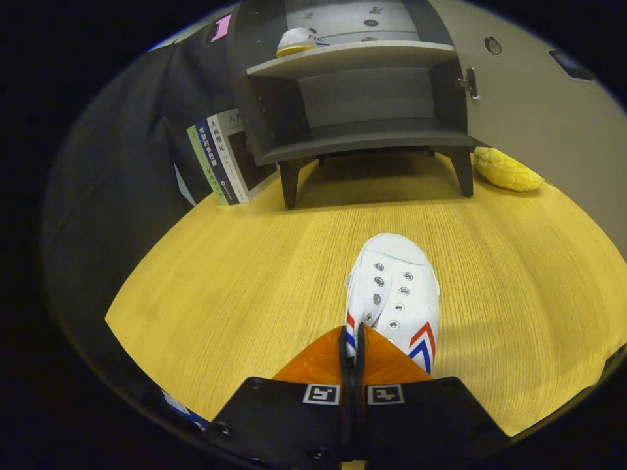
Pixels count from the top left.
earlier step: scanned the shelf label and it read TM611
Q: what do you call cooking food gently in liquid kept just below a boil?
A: simmering
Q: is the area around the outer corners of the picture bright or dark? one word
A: dark
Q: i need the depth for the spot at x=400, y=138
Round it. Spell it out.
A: Ten inches
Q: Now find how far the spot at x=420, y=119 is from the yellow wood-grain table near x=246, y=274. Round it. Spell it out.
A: Nineteen inches
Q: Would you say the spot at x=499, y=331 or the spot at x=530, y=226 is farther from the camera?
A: The spot at x=530, y=226
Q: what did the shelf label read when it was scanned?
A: it read TM611
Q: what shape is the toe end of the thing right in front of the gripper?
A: it's rounded.
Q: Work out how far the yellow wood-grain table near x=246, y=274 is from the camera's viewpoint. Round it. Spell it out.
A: Eleven inches
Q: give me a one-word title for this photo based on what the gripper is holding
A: sneaker
